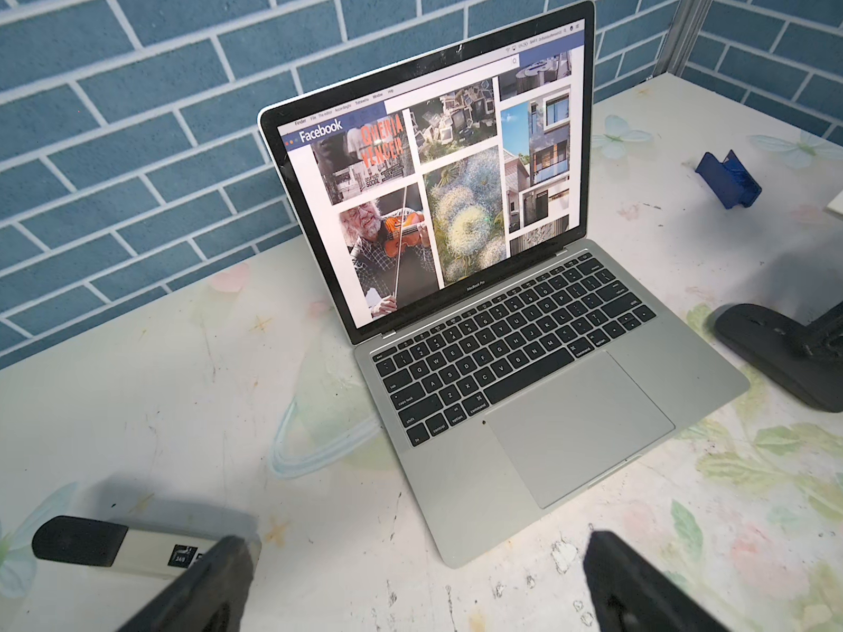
**Question:** You're trying to reach the slim silver-grey laptop seen at (532, 371). Move left or right?
**Answer:** Right, that's it.

**Question:** how far ahead of the gripper tips is the slim silver-grey laptop seen at (532, 371) along its axis
**Answer:** 22.9 cm more.

